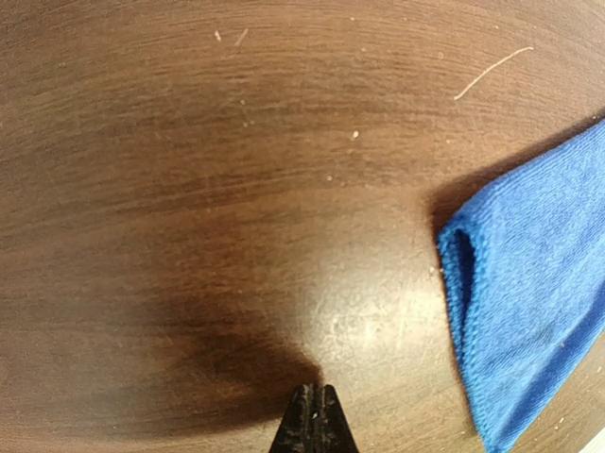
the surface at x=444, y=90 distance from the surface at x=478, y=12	0.039 m
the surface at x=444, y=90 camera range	0.085 m
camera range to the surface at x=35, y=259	0.066 m
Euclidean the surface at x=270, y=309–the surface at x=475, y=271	0.065 m
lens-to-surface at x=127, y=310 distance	0.076 m
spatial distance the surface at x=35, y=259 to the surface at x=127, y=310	0.032 m
